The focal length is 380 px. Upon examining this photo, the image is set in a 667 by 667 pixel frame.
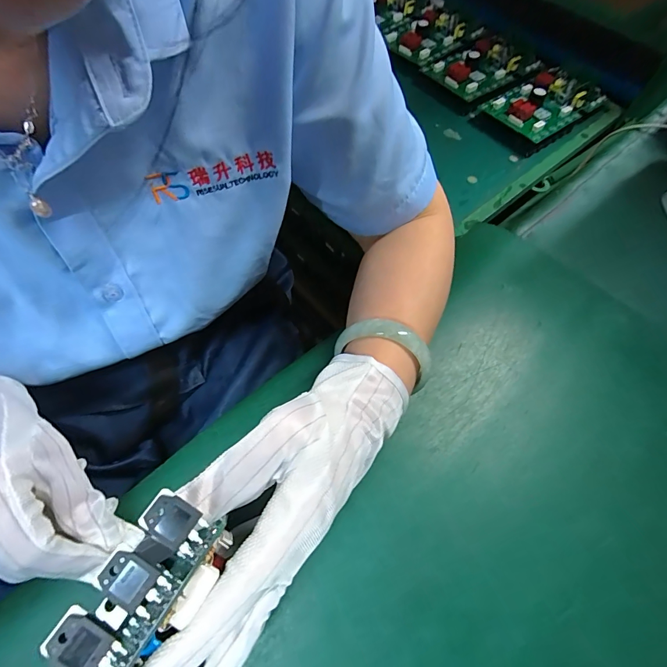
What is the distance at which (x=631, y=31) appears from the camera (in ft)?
2.036

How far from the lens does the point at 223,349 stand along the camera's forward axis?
406 mm

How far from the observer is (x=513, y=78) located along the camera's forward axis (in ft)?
2.235

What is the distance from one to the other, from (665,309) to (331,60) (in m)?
0.376

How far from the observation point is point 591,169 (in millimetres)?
436

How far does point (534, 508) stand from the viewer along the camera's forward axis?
0.916 feet

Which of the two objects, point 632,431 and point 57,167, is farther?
point 632,431

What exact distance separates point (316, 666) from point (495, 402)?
0.220 meters

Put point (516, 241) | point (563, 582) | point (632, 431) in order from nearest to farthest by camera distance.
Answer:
point (563, 582)
point (632, 431)
point (516, 241)

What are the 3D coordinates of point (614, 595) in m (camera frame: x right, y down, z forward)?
(0.189, 0.176, 0.254)

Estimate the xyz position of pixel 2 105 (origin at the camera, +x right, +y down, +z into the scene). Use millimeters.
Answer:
(-157, -108, 180)

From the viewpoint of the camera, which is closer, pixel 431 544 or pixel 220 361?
pixel 431 544

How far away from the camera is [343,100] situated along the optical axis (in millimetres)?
242

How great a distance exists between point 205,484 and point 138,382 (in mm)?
208

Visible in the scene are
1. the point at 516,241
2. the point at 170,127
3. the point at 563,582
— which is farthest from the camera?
the point at 516,241

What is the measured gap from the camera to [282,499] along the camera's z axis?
7.01 inches

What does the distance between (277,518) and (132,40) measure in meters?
0.216

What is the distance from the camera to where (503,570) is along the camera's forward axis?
10.13 inches

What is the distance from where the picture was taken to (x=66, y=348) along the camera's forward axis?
27.9 cm

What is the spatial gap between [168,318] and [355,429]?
0.177 metres

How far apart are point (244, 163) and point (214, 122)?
1.13 inches

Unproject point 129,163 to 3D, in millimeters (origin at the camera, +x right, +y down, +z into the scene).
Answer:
(-123, -103, 229)

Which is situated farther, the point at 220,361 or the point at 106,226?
the point at 220,361
